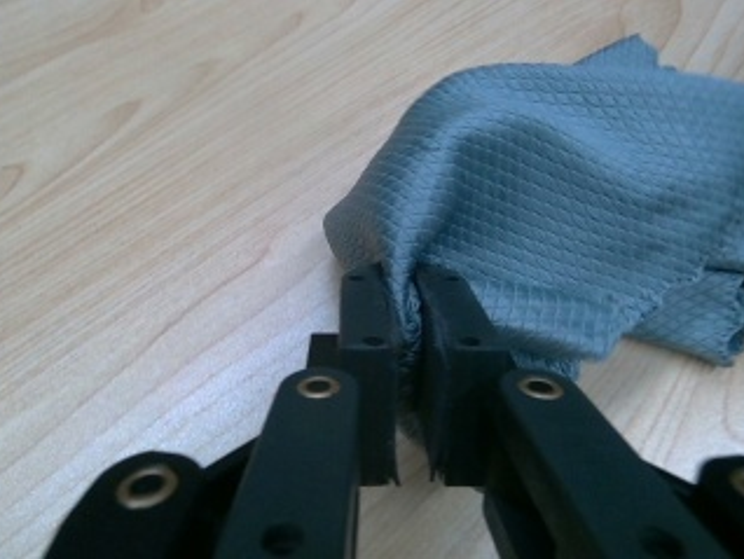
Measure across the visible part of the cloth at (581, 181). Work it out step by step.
True size ~ 6.0 cm
Endpoints: (571, 64), (598, 358)
Apparent size = sqrt((598 - 571)**2 + (358 - 64)**2) = 295 px
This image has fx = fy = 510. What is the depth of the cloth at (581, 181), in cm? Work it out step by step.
Distance = focal length * true size / apparent size = 510 * 6.0 / 295 = 10.4 cm
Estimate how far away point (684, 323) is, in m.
0.127
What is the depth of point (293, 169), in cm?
18.4
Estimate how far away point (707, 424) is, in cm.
13.3
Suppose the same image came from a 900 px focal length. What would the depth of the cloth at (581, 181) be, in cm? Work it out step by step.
Distance = focal length * true size / apparent size = 900 * 6.0 / 295 = 18.3 cm
